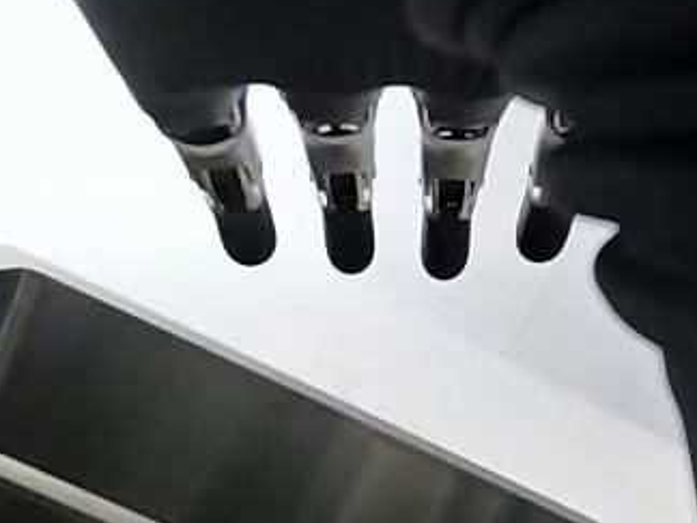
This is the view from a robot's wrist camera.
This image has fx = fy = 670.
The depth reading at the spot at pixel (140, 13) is nine centimetres.
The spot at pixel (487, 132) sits fifteen centimetres from the camera.
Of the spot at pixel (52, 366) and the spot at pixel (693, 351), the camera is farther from the spot at pixel (52, 366).
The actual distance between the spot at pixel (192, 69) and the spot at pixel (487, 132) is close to seven centimetres.
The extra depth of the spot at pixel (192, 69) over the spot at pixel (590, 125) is three centimetres.
